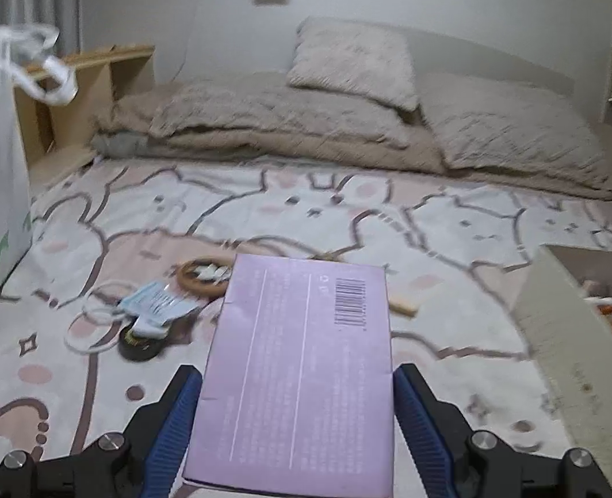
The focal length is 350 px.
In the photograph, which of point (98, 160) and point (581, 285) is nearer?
point (581, 285)

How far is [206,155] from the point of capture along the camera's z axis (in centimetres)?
84.9

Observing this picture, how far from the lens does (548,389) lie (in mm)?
314

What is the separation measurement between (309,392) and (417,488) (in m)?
0.213

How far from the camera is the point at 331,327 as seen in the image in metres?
0.128

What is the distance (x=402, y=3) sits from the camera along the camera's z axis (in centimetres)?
101.2

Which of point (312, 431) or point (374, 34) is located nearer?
point (312, 431)

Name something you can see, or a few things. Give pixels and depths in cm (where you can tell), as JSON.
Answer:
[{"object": "folded duvet", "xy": [355, 128], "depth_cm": 87.4}, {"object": "flat purple packet", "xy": [303, 322], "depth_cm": 12.9}, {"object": "wooden stick", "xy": [404, 302], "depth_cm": 43.1}, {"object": "low wooden shelf", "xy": [107, 76], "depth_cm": 83.1}, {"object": "blue-white pouch", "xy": [157, 308], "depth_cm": 37.5}, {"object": "wooden ring", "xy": [202, 274]}]

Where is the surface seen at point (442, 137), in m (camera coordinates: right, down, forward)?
(0.382, -0.317, 0.908)

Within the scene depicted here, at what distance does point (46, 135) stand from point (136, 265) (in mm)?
828

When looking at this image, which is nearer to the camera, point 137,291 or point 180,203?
point 137,291

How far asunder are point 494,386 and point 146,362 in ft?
1.246

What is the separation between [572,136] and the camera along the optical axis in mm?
882

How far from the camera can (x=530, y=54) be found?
1061 millimetres

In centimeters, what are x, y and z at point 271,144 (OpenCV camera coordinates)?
(-8.3, -26.1, 85.4)

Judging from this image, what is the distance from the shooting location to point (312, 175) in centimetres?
77.1

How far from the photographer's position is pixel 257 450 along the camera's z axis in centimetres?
9.7

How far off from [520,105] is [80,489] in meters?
1.280
